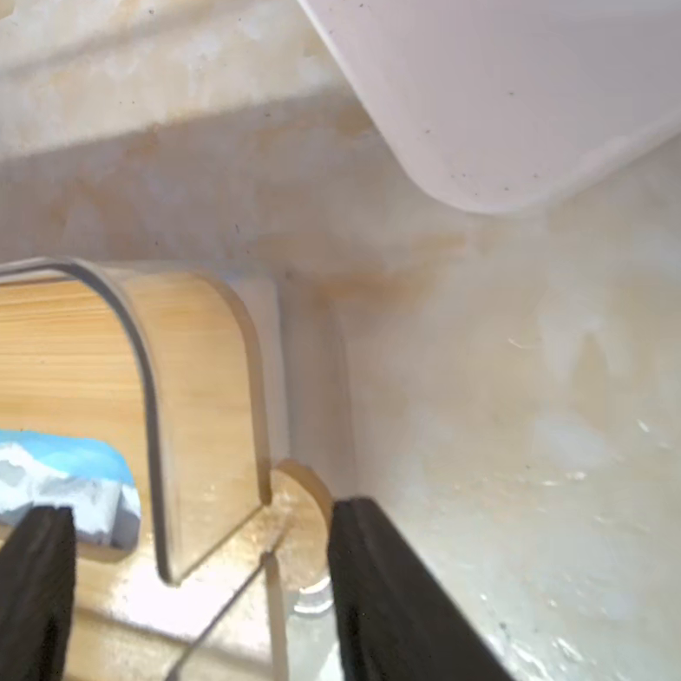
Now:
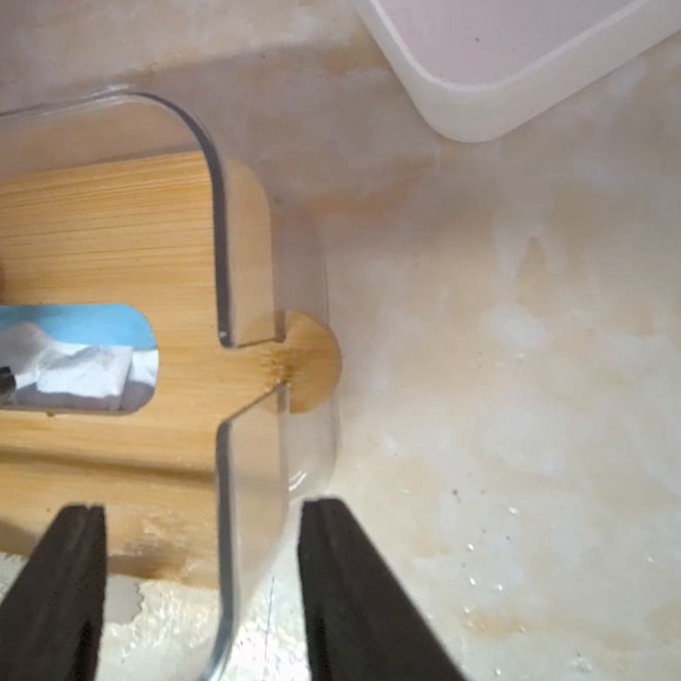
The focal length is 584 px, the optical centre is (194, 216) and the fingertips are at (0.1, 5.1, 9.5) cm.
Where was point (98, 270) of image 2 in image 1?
[75, 400]
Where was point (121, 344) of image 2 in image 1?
[107, 478]
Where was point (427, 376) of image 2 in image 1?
[466, 490]
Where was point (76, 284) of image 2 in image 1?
[55, 413]
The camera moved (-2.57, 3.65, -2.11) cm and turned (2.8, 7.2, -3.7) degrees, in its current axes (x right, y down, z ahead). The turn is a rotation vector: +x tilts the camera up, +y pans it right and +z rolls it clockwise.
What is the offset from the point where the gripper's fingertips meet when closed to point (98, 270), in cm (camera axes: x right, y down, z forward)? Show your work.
Match in image 1: (75, 400)
Lens distortion: small
With the camera's turn undone = (75, 400) rotated by (-2.8, -7.2, 3.7) degrees = (-20, 428)
Parallax in y = 428 - 270 = 158 px
Pixels from centre = 428 - 216 = 212 px
Depth = (focal length × move down - pixels from centre × move ahead) / parallax = (584 × 3.65 - 212 × (-2.11)) / 158 = (2131.6 - (-447.32)) / 158 = 2578.92 / 158 = 16.3 cm
Right of the camera = (x - centre x) × depth / focal length = (98 - 194) × 16.3 / 584 = -2.7 cm
Down from the camera = (y - centre y) × depth / focal length = (270 - 216) × 16.3 / 584 = 1.5 cm
Offset = (right, down, depth) - fingertips = (-2.7, 1.5, 16.3) - (0.1, 5.1, 9.5) = (-2.8, -3.6, 6.8) cm
If I closed now, would that point be between the fingertips? no
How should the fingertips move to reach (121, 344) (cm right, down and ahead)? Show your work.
Match in image 1: (107, 478)
Lens distortion: small
With the camera's turn undone = (107, 478) rotated by (-2.8, -7.2, 3.7) degrees = (8, 513)
Parallax in y = 513 - 344 = 169 px
Pixels from centre = 513 - 216 = 297 px
Depth = (focal length × move down - pixels from centre × move ahead) / parallax = (584 × 3.65 - 297 × (-2.11)) / 169 = (2131.6 - (-626.67)) / 169 = 2758.27 / 169 = 16.3 cm
Right of the camera ≈ -2.0 cm
Down from the camera ≈ 3.4 cm
Offset = (right, down, depth) - fingertips = (-2.0, 3.4, 16.3) - (0.1, 5.1, 9.5) = (-2.1, -1.7, 6.8) cm
If I closed now, would that point be between the fingertips? no
